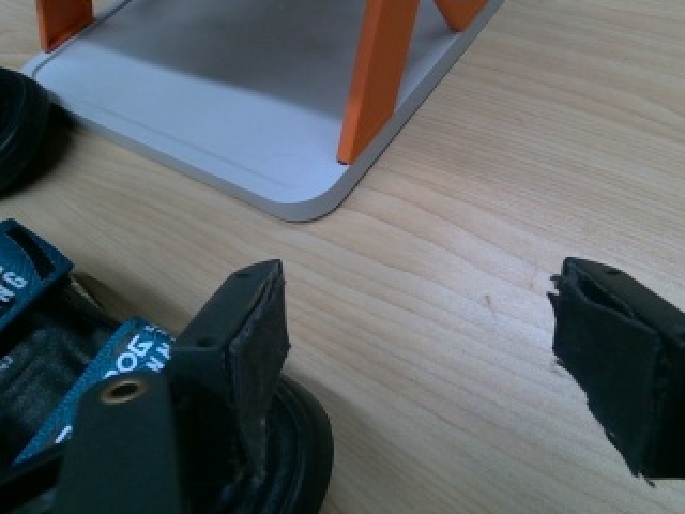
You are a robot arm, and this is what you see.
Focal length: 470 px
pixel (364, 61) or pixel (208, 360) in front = Pixel (208, 360).
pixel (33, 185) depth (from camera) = 0.26 meters.
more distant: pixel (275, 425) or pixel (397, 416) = Pixel (397, 416).
